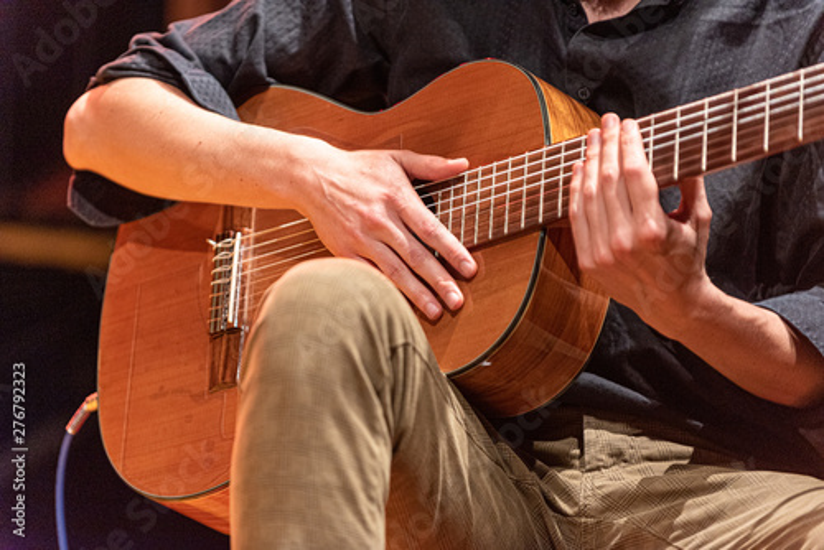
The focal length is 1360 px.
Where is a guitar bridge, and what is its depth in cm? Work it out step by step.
Location: (226, 312)
Opposite edges: (223, 389), (228, 231)
Apparent size = √((228 − 223)² + (389 − 231)²) = 158 px
Physical size ≈ 17.0 cm
Depth = focal length × physical size / apparent size = 1360 × 17.0 / 158 = 146.3 cm
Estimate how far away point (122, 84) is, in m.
1.551
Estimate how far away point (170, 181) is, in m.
1.514
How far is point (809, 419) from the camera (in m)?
1.251
